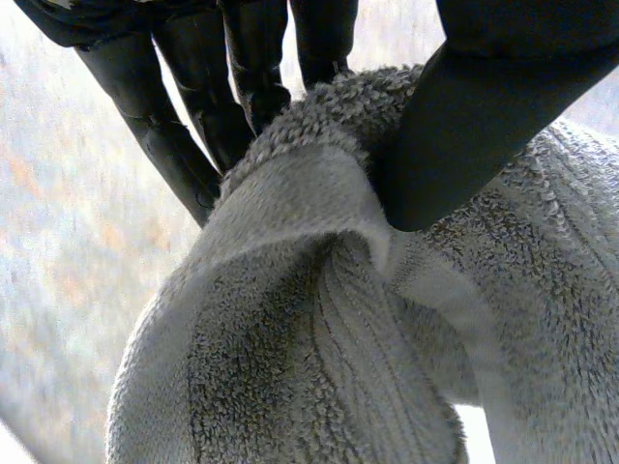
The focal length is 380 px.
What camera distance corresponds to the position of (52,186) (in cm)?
53.1

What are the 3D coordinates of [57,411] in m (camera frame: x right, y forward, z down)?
(-0.376, 0.559, 0.262)

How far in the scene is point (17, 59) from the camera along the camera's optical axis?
1.645ft

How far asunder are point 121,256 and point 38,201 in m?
0.132

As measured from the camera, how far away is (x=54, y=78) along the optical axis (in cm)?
51.5

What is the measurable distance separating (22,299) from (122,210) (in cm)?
18.4

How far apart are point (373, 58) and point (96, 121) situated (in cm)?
41.2

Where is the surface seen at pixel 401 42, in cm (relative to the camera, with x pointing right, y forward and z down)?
(13.7, 56.6, -29.0)

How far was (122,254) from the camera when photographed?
567mm

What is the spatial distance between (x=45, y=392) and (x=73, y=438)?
0.081m

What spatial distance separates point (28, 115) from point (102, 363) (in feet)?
1.213

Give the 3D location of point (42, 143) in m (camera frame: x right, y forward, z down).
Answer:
(-0.372, 0.522, -0.127)

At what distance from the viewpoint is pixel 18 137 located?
1.682 ft

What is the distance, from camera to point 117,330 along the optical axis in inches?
22.54

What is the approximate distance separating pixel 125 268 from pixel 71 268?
0.072 meters

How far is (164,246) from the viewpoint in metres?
0.588

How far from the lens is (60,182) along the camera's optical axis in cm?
53.4

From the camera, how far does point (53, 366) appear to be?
55.3 centimetres
